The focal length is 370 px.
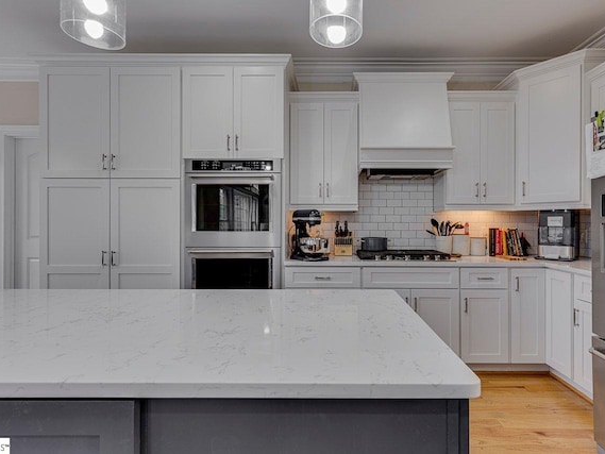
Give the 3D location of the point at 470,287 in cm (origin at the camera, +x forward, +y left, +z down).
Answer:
(293, -131, 47)

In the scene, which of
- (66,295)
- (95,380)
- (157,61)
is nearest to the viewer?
(95,380)

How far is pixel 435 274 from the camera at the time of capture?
292 centimetres

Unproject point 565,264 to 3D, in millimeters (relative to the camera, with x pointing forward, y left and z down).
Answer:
(2743, -1914, 272)

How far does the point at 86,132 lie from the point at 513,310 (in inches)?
141

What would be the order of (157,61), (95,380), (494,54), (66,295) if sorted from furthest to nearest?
(494,54)
(157,61)
(66,295)
(95,380)

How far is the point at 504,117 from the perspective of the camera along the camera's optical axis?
3.22 m

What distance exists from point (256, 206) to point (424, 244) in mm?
1682

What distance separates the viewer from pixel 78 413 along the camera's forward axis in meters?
0.74

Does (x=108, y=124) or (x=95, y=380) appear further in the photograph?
(x=108, y=124)

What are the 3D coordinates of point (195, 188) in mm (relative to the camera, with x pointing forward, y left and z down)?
(2867, 823, -293)

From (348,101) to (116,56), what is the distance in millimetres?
1856

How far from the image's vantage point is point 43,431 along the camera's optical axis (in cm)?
74

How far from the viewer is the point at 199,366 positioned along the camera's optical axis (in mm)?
795

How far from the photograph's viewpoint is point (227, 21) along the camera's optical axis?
284cm

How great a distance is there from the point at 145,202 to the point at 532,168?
10.1 ft

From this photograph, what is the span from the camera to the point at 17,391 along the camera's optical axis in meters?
0.72

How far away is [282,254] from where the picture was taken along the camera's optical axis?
2.89m

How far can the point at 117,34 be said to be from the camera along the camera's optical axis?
1.30 metres

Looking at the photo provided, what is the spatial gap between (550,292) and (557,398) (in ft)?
2.40

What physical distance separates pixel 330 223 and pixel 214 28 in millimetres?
1906

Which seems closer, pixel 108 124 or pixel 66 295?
pixel 66 295

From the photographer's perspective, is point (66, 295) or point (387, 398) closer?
point (387, 398)
